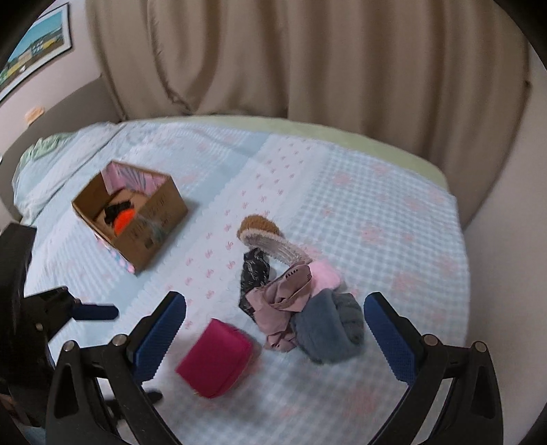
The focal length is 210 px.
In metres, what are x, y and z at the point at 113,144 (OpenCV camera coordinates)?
(-0.780, -0.389, 0.755)

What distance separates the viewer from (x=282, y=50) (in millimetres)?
532

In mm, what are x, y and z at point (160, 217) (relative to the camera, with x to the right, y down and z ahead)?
(-206, -10, 344)

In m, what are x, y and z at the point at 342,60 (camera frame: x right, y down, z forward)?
(0.207, -0.489, 0.468)

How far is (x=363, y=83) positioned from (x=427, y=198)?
382mm

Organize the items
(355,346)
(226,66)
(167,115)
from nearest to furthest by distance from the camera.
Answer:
1. (355,346)
2. (226,66)
3. (167,115)

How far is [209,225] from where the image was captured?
38.3 centimetres

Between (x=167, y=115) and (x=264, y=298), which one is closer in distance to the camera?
(x=264, y=298)

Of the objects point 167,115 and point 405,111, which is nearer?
point 405,111

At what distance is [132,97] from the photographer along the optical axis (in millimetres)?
844

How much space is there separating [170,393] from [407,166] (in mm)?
696

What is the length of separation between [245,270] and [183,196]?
0.263 metres

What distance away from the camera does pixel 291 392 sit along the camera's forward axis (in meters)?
0.194

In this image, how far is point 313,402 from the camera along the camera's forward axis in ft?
0.598

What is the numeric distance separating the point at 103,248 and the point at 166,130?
1.807ft

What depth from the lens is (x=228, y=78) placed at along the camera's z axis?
0.642 meters

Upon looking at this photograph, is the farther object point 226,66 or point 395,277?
point 226,66

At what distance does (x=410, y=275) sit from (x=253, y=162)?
41.8 cm

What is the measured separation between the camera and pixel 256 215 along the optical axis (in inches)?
13.17

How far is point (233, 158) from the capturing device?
0.516 metres

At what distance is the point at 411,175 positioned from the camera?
429 mm

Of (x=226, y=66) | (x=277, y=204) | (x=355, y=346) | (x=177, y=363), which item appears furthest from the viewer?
(x=226, y=66)

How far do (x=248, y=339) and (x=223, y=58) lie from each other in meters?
0.855
